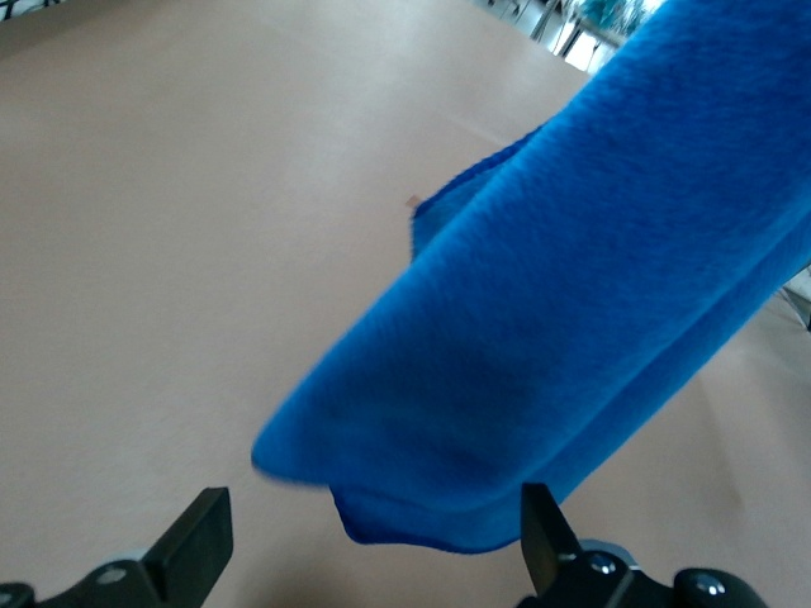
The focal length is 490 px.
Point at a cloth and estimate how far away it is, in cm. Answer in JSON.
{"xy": [596, 291], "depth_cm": 15.6}
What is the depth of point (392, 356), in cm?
16.8
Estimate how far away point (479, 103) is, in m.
0.888
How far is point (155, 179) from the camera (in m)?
0.443
